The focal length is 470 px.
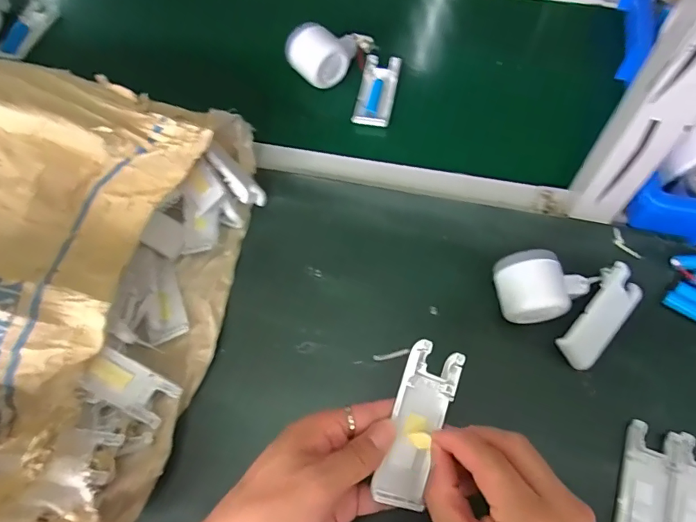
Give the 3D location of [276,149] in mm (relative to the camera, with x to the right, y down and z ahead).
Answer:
(-81, -128, 543)

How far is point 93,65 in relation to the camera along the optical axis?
30.40 inches

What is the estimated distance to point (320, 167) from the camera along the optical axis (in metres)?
0.531

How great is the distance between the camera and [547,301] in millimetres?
400

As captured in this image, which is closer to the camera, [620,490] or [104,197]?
[620,490]

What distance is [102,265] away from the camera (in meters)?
0.421

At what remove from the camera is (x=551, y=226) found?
1.509ft

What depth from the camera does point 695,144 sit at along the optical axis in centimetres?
41.9

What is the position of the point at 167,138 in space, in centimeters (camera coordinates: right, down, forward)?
(-16.3, -11.1, 44.1)

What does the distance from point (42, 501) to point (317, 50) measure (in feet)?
1.645

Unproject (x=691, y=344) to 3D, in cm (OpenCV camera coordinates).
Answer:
(31.8, 7.8, 41.1)

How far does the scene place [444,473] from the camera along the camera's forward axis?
28.3 cm

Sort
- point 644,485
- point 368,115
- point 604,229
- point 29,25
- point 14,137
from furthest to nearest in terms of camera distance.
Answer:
point 29,25, point 368,115, point 604,229, point 14,137, point 644,485

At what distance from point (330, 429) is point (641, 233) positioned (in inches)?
14.69

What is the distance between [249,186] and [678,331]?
0.445m

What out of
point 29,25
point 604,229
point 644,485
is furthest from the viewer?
point 29,25

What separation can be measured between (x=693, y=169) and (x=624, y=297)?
0.457ft

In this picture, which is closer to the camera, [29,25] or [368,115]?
[368,115]

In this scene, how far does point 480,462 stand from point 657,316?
0.892ft

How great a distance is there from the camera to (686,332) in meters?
0.415

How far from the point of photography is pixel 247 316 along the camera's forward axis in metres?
0.472

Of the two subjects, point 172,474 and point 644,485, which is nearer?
point 644,485

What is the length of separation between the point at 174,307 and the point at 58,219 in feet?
0.413
